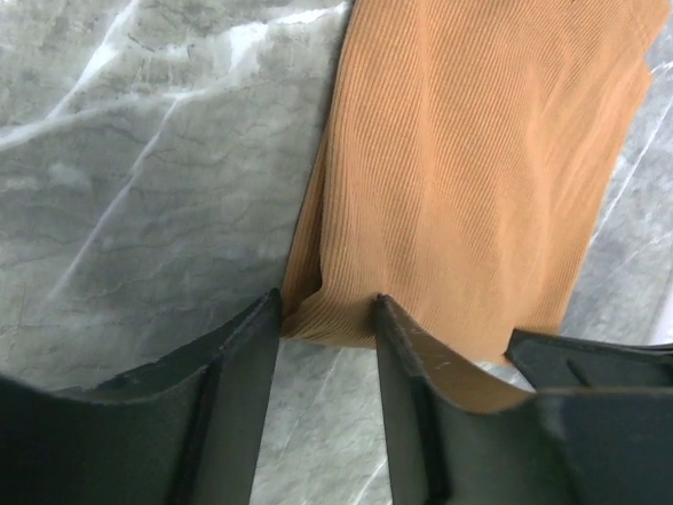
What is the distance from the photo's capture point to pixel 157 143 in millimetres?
116

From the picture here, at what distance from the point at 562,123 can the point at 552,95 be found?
0.064 ft

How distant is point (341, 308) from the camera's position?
14.7 centimetres

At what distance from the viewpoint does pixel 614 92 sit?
20.9 cm

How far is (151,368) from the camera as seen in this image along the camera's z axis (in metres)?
0.083

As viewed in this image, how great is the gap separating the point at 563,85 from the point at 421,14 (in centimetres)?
7.9

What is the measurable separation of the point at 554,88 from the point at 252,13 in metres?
0.126

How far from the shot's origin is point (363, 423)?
0.203 metres

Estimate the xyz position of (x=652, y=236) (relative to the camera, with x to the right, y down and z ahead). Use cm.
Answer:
(27.0, -1.4, 37.6)

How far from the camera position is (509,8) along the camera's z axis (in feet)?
0.499

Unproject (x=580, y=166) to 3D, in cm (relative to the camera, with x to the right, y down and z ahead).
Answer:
(12.3, -4.3, 22.2)

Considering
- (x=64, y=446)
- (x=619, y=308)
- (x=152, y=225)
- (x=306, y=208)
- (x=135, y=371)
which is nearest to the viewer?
(x=64, y=446)

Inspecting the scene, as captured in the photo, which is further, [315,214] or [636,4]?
[636,4]

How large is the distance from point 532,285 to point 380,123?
0.130 m

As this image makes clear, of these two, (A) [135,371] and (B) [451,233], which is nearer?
(A) [135,371]

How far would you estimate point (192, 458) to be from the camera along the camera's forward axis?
0.230 ft

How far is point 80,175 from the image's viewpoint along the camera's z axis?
0.353 feet

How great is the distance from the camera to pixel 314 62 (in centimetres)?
13.6

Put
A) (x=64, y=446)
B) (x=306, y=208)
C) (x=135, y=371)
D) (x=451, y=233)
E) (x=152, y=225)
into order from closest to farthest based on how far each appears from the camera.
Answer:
1. (x=64, y=446)
2. (x=135, y=371)
3. (x=152, y=225)
4. (x=306, y=208)
5. (x=451, y=233)

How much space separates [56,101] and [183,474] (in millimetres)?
85

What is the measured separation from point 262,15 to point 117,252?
0.248 feet

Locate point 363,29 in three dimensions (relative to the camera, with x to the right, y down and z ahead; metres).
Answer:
(0.008, -0.068, 0.135)

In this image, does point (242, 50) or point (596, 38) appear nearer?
point (242, 50)
